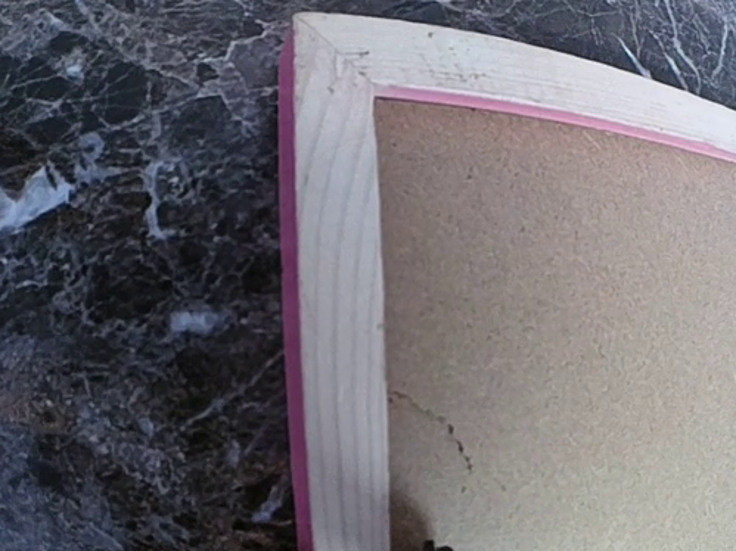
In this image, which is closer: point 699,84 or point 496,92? point 496,92
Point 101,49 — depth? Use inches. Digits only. 3.5
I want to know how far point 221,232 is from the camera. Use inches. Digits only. 3.7
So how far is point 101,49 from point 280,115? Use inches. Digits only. 1.6
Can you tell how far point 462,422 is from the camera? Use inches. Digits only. 3.7
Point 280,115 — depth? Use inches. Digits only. 3.8
